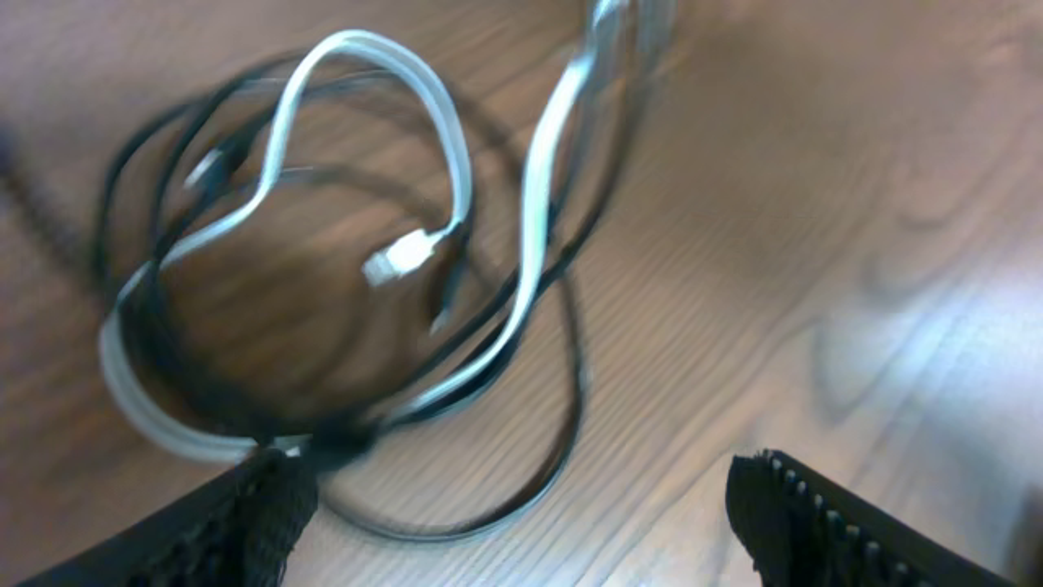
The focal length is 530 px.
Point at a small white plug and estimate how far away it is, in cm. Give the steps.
Pixel: (403, 255)
Edges: (366, 278), (438, 235)
Apparent size = √((438 − 366)² + (278 − 235)²) = 84 px
True size ≈ 4.0 cm
Depth = focal length × true size / apparent size = 530 × 4.0 / 84 = 25.2 cm
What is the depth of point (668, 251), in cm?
30.2
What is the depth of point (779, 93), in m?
0.38
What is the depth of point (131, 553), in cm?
6.0
